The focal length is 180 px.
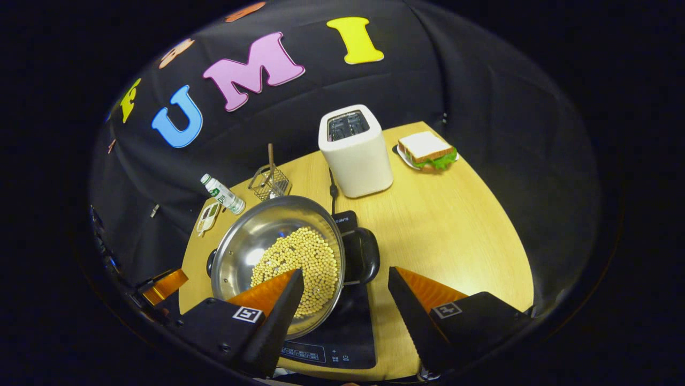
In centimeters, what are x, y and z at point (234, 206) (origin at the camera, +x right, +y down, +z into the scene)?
(-38.7, 3.5, 52.8)

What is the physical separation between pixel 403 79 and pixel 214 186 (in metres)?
0.852

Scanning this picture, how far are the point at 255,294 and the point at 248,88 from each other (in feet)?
2.366

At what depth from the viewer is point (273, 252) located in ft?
1.023

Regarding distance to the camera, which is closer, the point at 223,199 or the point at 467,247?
the point at 467,247

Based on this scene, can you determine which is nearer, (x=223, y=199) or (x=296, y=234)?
(x=296, y=234)

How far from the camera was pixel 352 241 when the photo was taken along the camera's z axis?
10.50 inches

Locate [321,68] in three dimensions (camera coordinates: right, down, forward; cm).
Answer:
(-8.0, -53.7, 45.8)

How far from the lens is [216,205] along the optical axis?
63.1cm

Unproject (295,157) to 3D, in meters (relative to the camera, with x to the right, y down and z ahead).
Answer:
(-0.223, -0.209, 0.762)

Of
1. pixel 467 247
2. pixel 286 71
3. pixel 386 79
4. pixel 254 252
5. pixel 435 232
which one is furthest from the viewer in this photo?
pixel 386 79

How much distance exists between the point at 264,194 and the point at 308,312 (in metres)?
0.400

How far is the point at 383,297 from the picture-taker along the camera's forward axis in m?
0.230

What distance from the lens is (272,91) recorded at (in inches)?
19.49

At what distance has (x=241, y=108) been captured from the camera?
509 mm

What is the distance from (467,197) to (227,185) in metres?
1.009

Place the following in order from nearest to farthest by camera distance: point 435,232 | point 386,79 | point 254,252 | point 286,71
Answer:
point 435,232, point 254,252, point 286,71, point 386,79

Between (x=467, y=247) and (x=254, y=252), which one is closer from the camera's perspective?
(x=467, y=247)

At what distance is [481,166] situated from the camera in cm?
67.3

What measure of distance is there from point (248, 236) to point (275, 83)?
0.597 metres

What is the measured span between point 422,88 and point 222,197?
3.105 ft

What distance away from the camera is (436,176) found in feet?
1.153

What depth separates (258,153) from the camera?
2.291ft
